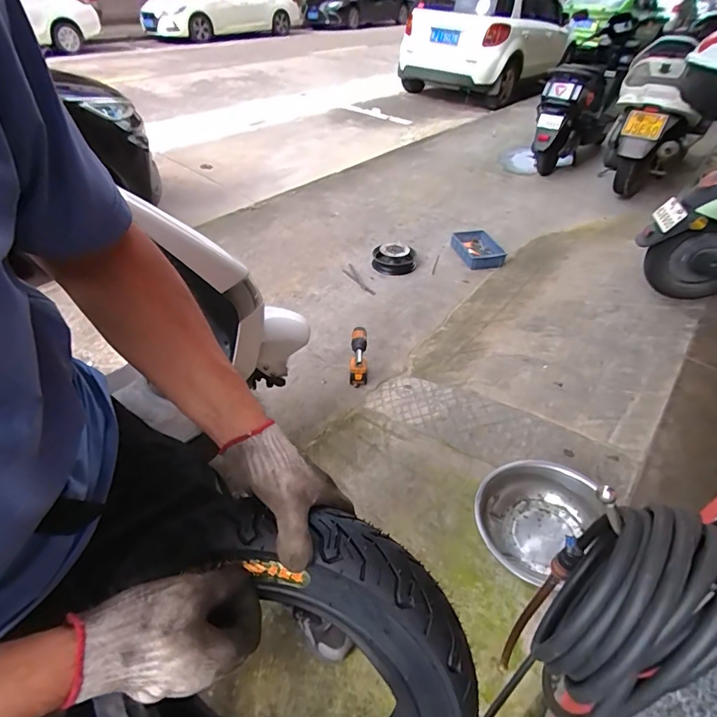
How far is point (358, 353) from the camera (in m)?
1.789
